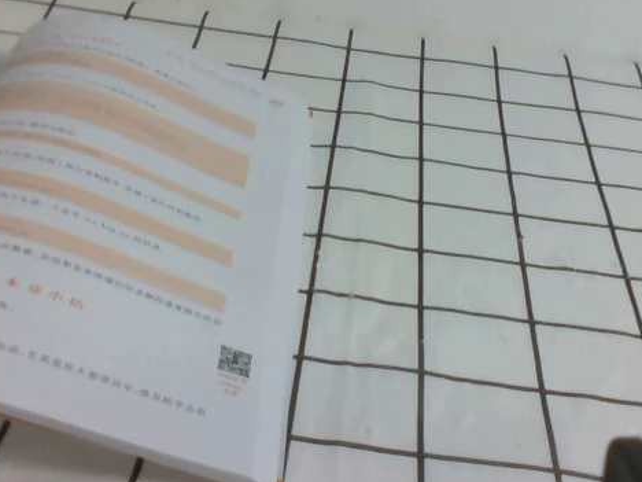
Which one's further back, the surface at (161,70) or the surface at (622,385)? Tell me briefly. Farther: the surface at (161,70)
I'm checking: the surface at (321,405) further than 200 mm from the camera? Yes.
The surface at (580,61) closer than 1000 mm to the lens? Yes.
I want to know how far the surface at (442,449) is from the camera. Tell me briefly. Depth: 312 mm.
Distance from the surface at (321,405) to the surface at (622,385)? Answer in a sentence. I'd say 133 mm.
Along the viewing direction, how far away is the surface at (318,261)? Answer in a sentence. It's roughly 380 mm from the lens.
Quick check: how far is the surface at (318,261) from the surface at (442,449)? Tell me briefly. About 108 mm apart.
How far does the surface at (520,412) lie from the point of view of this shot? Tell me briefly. About 331 mm.
